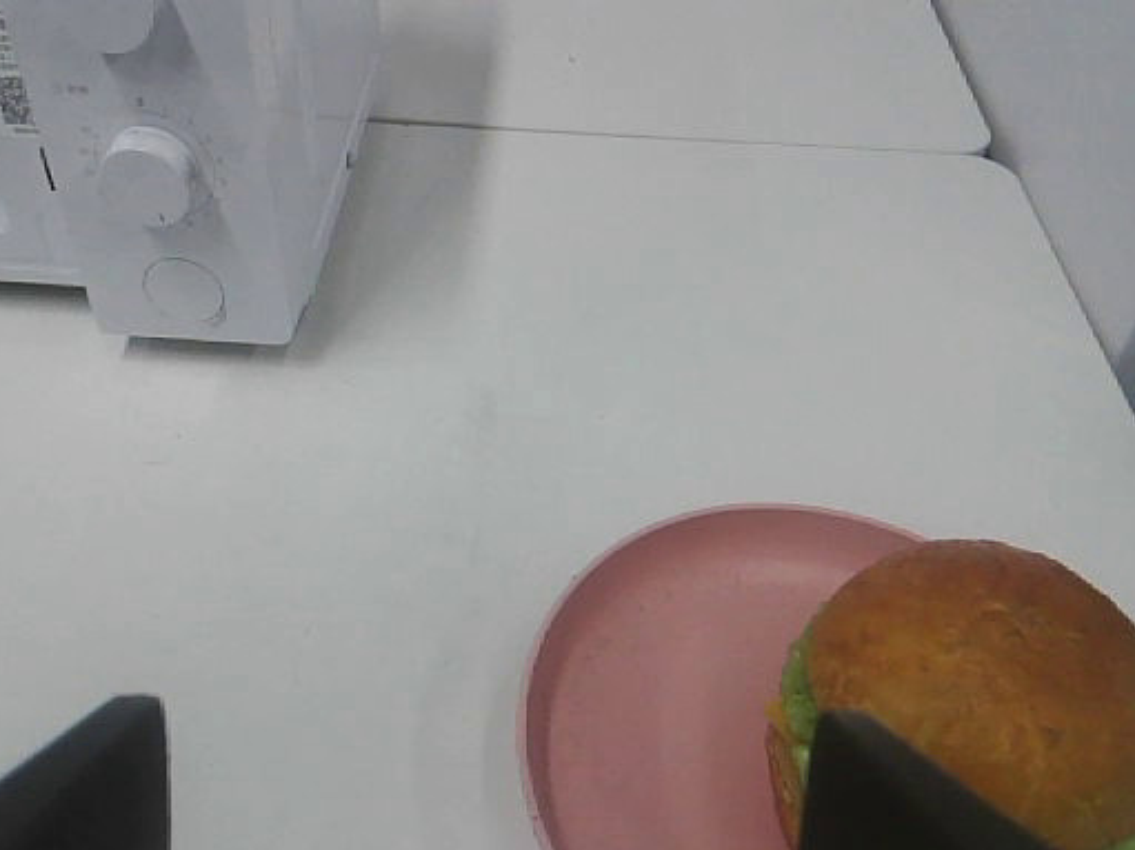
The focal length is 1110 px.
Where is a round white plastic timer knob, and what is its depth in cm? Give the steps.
Pixel: (149, 176)
Edges: (114, 214), (183, 145)
Size in pixels = sqrt((183 - 114)**2 + (214 - 145)**2) = 98 px
Real size ~ 4.1 cm
Depth = focal length * real size / size in pixels = 1110 * 4.1 / 98 = 46.4 cm
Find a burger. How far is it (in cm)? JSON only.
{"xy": [973, 644], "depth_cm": 31.5}
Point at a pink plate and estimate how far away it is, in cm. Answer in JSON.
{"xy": [654, 682], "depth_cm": 41.6}
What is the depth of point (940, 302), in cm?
58.2
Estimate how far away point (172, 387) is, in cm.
52.1
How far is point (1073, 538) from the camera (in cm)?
47.2
